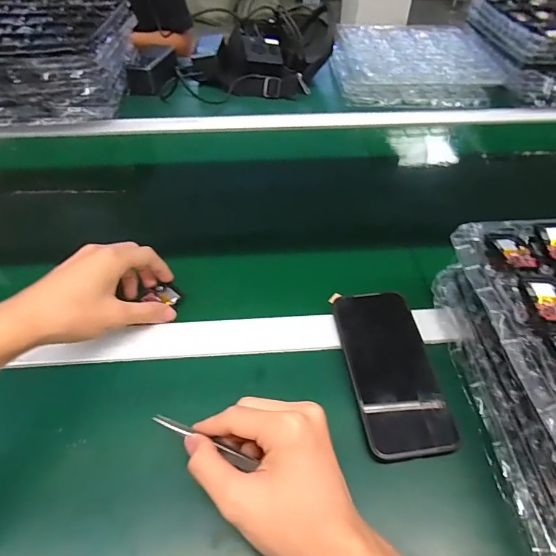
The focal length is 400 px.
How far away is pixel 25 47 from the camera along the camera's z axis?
1.995 feet

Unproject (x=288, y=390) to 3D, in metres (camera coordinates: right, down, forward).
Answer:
(0.010, 0.105, 0.375)

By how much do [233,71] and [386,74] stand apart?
0.30 metres

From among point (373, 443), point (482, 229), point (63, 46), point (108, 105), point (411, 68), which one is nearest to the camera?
point (373, 443)

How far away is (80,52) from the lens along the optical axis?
2.000 feet

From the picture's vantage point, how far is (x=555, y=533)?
0.25 m

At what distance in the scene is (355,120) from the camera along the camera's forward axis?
0.72 metres

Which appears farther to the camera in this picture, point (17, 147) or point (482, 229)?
point (17, 147)

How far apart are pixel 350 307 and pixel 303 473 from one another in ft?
0.64

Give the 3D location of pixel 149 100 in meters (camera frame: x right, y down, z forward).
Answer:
(-0.246, -0.342, 0.772)

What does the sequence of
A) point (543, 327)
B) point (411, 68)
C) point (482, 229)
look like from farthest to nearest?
1. point (411, 68)
2. point (482, 229)
3. point (543, 327)

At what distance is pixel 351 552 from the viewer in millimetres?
240

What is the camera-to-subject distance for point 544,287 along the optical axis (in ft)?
1.06

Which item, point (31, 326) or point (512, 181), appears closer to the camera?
point (31, 326)

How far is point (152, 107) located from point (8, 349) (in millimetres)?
609

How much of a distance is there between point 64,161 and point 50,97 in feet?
0.46

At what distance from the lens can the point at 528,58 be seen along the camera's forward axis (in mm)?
695

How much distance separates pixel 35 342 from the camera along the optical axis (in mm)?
313

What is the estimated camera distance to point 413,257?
0.48 m

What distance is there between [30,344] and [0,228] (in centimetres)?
69.3

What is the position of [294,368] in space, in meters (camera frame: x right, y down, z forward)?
(0.016, 0.086, 0.384)

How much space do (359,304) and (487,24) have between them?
755 millimetres
